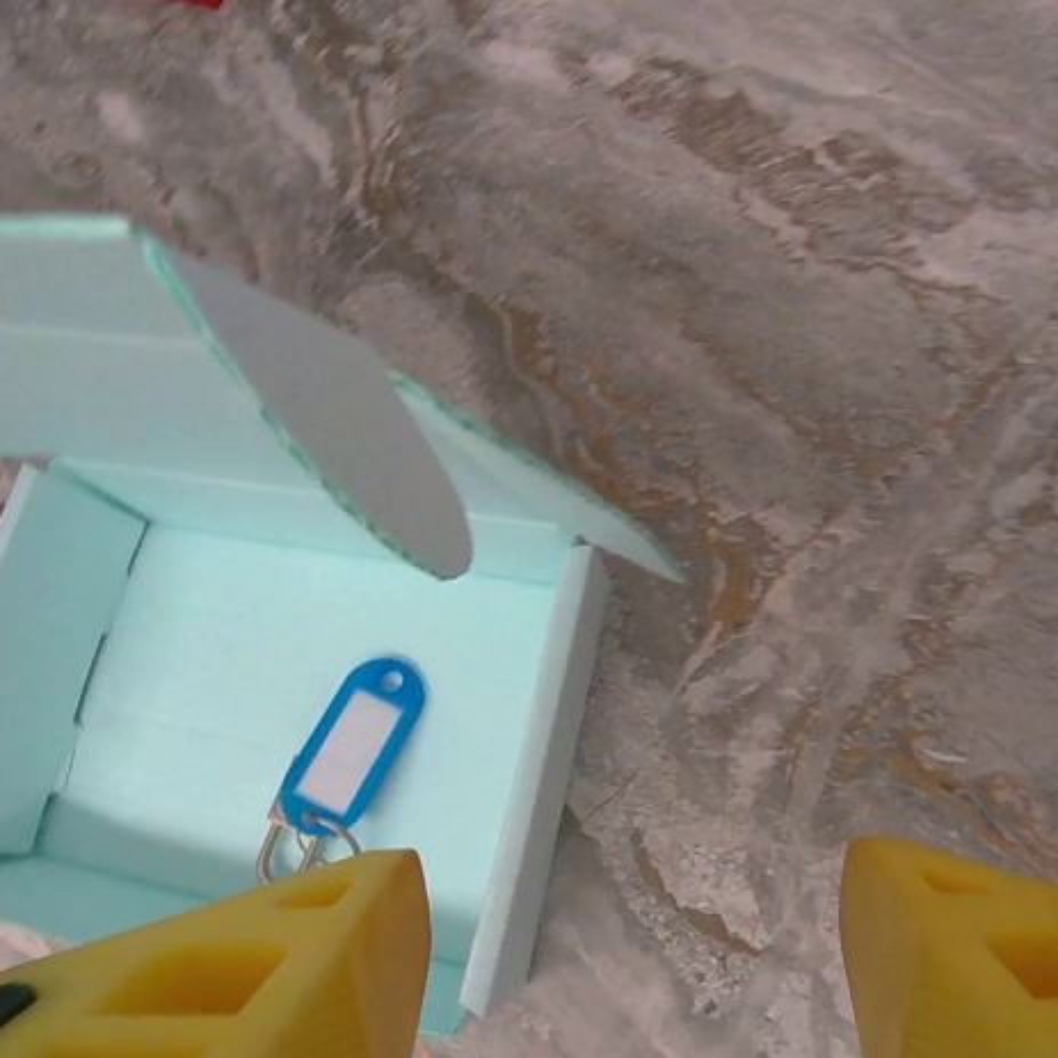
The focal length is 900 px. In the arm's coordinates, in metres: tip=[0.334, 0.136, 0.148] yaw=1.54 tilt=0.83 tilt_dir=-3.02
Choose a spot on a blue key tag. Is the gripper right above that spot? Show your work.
Blue key tag: pixel (350, 750)
Spot straight below the gripper: (720, 892)
Error right in the picture ≈ -0.093 m
Error up in the picture ≈ 0.036 m
Picture right, in the arm's axes = (cos(yaw), sin(yaw)) = (cos(1.54), sin(1.54)) = (0.031, 1.000)
Picture up, in the arm's axes = (-sin(yaw), cos(yaw)) = (-1.000, 0.031)
Move = error right × picture right + error up × picture up = -0.093 × (0.031, 1.000) + 0.036 × (-1.000, 0.031) = (-0.039, -0.092) m
Goal = tip + move = (0.334, 0.136) + (-0.039, -0.092) = (0.295, 0.044) m
Distance to move = √((-0.039)² + (-0.092)²) = 0.100 m
Lined up (within 0.02 m)? 0.100 ≥ 0.02, so no
